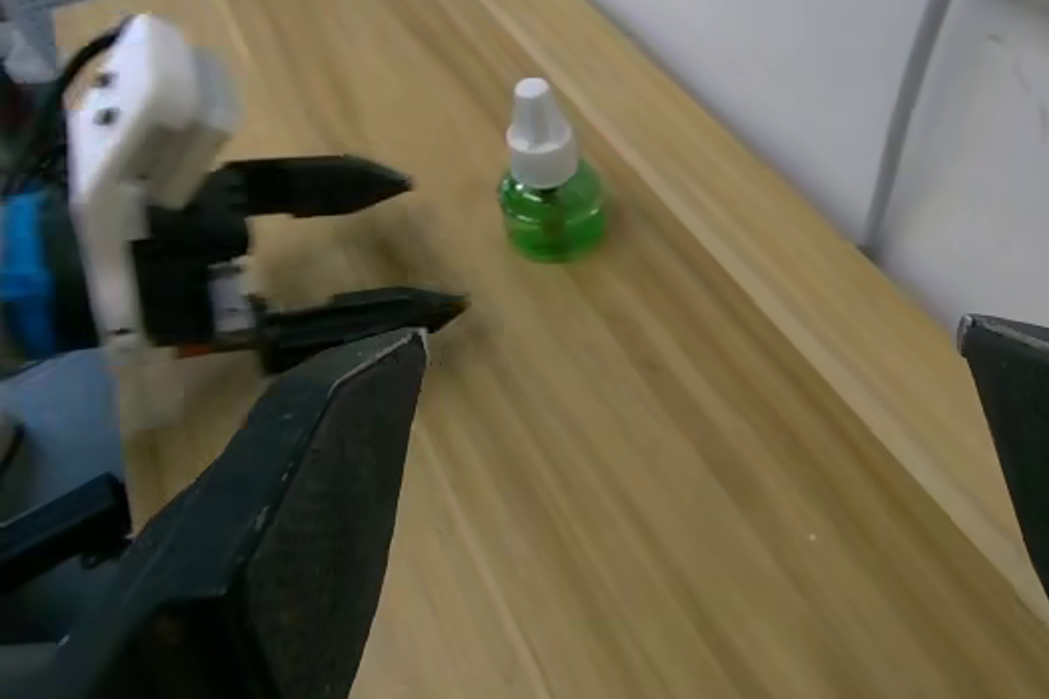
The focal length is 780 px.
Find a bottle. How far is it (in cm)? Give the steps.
Position in the image: (548, 190)
Endpoints: (527, 79), (563, 261)
Apparent size = sqrt((563 - 527)^2 + (261 - 79)^2) = 186 px
Physical size ≈ 7.6 cm
Depth = focal length * physical size / apparent size = 780 * 7.6 / 186 = 31.9 cm
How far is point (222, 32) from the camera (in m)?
0.449
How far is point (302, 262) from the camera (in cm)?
32.9
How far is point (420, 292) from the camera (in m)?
0.291
